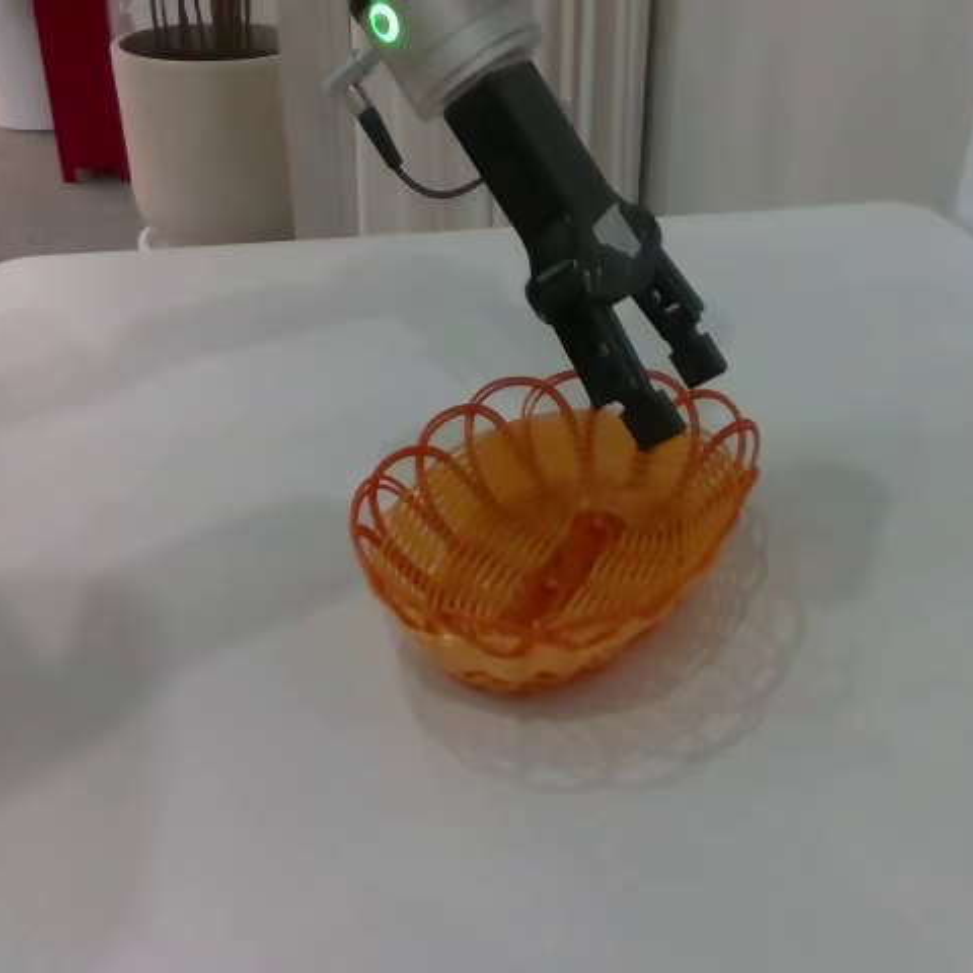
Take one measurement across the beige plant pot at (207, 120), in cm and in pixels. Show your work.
Actual size ≈ 22.4 cm
Edge pixels: (127, 142), (283, 128)
Apparent size = √((283 - 127)² + (142 - 128)²) = 157 px
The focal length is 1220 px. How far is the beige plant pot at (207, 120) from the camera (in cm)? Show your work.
Depth = focal length × actual size / apparent size = 1220 × 22.4 / 157 = 174.1 cm
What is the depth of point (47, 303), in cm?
65.3
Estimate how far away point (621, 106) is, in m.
1.535
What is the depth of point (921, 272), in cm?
70.5
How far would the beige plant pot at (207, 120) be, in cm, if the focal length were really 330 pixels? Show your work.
Depth = focal length × actual size / apparent size = 330 × 22.4 / 157 = 47.1 cm
